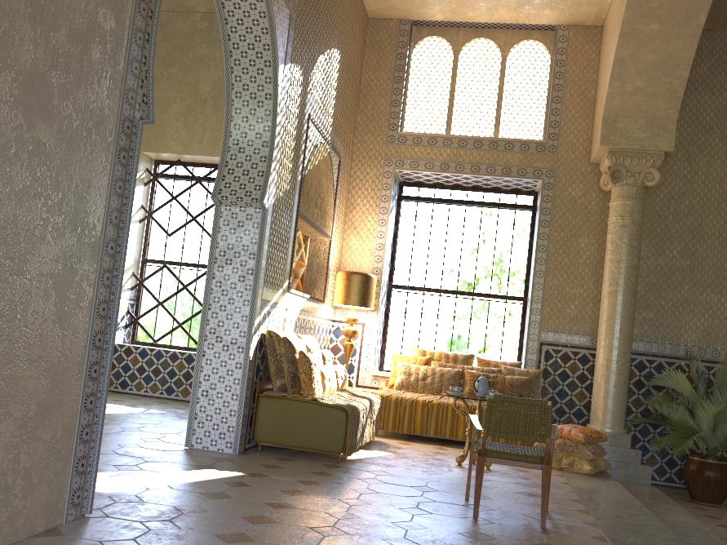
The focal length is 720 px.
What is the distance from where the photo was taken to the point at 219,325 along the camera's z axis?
9100 millimetres

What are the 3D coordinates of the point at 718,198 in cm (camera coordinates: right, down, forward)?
(639, -133, 1310)

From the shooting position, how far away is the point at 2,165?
4.25 meters

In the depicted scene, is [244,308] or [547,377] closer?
[244,308]

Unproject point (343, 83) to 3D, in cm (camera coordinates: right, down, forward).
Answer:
(-36, -333, 1288)

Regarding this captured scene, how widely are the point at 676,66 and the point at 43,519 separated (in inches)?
439

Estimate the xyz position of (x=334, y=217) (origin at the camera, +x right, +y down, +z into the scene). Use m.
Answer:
(-0.53, -0.99, 13.06)

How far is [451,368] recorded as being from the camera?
13000 millimetres

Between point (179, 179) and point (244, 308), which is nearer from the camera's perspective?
point (244, 308)

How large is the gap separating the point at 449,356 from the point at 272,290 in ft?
15.3

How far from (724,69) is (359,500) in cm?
1088

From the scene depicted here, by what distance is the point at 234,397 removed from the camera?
29.4 ft

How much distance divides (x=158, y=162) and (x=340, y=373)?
7191 millimetres

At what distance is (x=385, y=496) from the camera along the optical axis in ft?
24.4

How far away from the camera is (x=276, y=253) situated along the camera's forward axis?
9831 mm

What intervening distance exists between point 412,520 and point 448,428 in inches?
223

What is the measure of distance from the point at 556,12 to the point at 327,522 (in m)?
10.8

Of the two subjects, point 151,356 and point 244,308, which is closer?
point 244,308

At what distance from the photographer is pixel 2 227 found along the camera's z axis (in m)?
4.29

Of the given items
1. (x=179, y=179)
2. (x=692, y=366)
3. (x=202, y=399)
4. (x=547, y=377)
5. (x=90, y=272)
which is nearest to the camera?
(x=90, y=272)

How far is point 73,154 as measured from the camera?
4.95 metres

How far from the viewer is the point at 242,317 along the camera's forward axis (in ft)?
29.7

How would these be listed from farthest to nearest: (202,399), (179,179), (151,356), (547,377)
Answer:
(179,179), (151,356), (547,377), (202,399)
